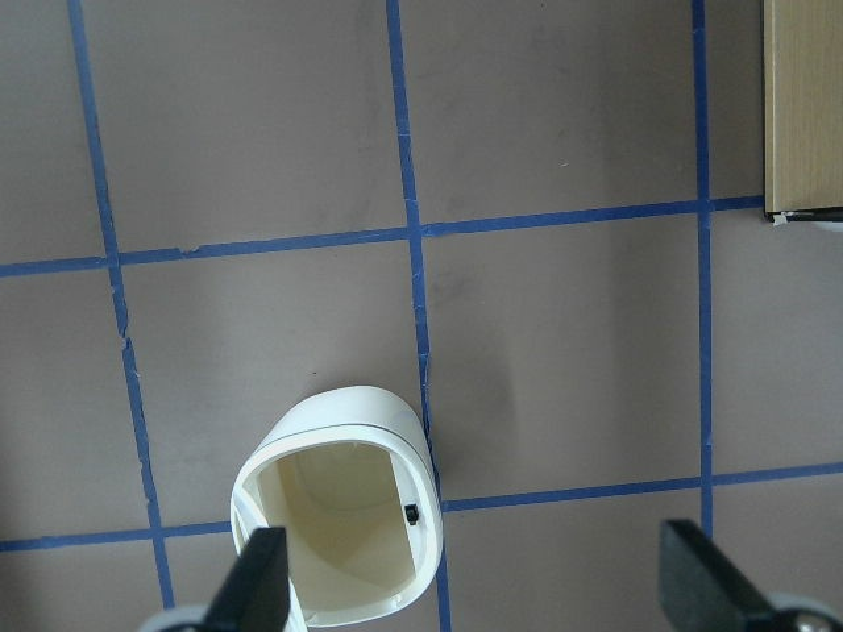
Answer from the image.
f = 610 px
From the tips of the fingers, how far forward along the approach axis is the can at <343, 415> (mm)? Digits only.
246
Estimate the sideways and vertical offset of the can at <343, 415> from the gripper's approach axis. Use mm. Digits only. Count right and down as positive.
-67, 31
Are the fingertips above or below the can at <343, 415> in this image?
below
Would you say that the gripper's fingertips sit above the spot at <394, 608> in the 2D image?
yes
